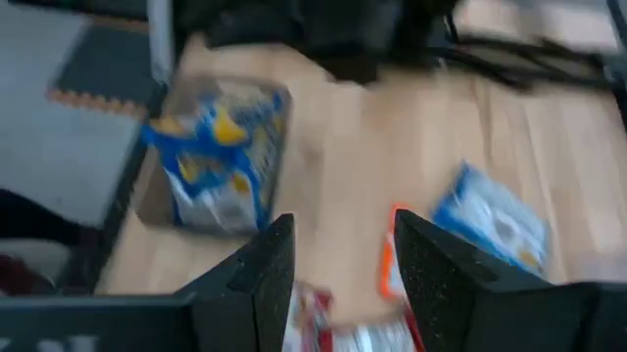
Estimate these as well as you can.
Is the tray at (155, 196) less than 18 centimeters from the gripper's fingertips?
Nope
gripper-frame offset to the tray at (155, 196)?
21.5 centimeters to the left; 11.3 centimeters down; 27.9 centimeters forward
